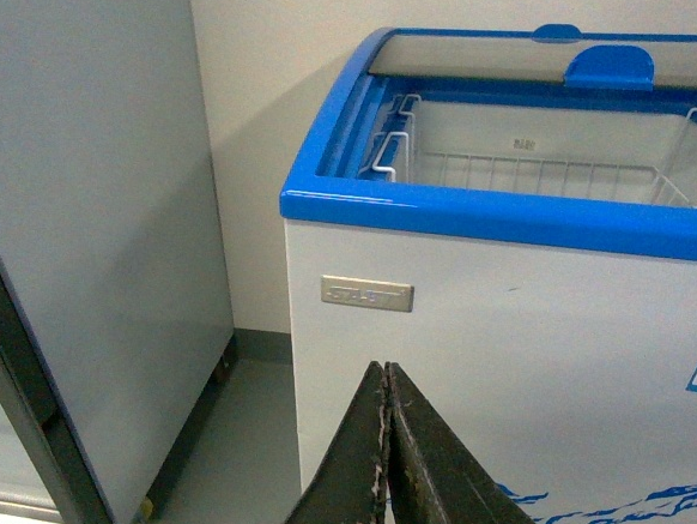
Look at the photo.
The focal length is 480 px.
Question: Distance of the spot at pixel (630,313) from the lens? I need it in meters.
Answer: The spot at pixel (630,313) sits about 0.34 m away.

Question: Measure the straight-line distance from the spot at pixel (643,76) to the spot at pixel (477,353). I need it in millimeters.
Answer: roughly 323 mm

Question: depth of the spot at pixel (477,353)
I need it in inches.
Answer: 15 in or so.

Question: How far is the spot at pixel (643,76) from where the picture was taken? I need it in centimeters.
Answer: It's about 47 cm away.

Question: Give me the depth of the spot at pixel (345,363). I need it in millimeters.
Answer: That's 416 mm.

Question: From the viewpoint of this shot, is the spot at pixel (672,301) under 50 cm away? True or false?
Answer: true

